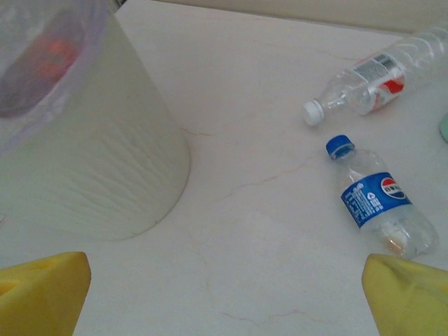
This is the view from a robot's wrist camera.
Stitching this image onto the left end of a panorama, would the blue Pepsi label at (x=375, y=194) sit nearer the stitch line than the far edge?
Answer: Yes
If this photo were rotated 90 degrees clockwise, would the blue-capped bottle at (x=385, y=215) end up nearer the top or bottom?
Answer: Bottom
